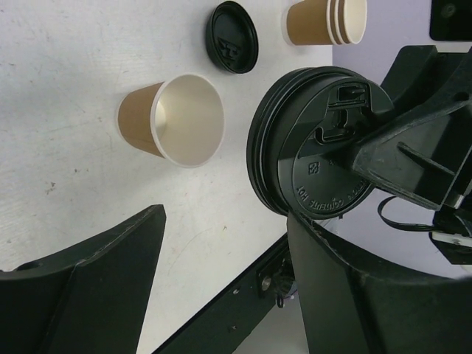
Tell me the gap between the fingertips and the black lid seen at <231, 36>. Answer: 33.4 centimeters.
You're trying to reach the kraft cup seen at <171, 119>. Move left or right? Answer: Left.
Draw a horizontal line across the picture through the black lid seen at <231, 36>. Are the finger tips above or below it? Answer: Below.
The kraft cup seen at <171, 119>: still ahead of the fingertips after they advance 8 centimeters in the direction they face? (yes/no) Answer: Yes.
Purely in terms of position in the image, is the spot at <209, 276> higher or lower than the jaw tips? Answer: Lower.
